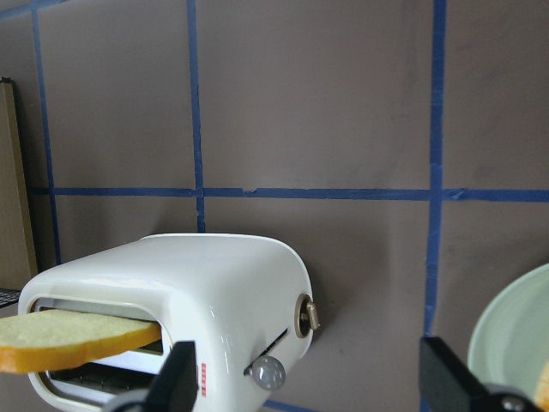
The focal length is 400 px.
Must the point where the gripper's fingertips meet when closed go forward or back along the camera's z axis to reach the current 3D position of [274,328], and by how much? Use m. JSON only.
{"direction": "forward", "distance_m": 0.158}

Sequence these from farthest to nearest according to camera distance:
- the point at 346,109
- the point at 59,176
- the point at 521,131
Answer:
the point at 59,176 > the point at 346,109 > the point at 521,131

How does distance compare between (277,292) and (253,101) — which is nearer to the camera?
(277,292)

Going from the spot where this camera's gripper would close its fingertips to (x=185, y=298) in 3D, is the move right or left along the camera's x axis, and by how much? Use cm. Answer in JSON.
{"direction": "left", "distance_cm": 7.5}

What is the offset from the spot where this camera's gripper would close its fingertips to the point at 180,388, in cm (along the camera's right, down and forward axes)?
(-4.2, -0.3, -3.7)

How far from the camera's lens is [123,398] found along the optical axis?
307 mm

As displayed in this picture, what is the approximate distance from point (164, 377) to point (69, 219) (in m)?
0.485

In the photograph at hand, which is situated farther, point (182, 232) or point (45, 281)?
point (182, 232)

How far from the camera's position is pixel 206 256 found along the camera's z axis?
344mm

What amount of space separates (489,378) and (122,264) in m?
0.329

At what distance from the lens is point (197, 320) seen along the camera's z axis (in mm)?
265

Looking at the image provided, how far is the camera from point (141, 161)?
47.1 cm

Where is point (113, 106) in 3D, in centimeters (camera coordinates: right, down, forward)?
(-19.9, -11.7, 47.6)

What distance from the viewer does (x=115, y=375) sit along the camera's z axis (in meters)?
0.350

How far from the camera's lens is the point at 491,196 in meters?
0.326

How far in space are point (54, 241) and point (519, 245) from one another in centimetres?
55.9

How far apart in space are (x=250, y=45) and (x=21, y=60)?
0.345m

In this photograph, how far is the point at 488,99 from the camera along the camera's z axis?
0.318 meters

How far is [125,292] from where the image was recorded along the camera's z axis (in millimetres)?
287

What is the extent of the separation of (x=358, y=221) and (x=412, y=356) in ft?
0.449

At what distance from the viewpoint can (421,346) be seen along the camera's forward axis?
146 mm

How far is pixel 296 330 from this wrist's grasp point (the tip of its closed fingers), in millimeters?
198

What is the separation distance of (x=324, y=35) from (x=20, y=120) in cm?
44.1

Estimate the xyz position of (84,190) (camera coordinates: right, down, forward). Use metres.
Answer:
(-0.254, -0.017, 0.515)

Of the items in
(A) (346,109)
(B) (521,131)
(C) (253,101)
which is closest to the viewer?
(B) (521,131)

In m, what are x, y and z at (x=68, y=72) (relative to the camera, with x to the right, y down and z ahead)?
(-0.266, -0.165, 0.498)
